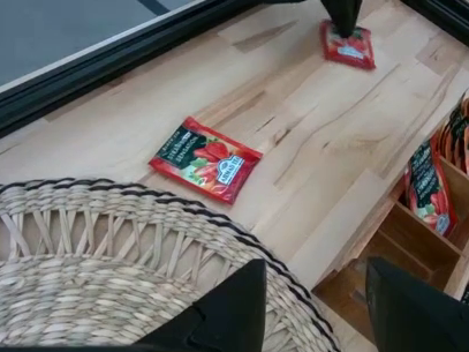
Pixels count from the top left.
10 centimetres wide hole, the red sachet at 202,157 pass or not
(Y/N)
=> Y.
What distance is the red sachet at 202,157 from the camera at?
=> 12.4 inches.
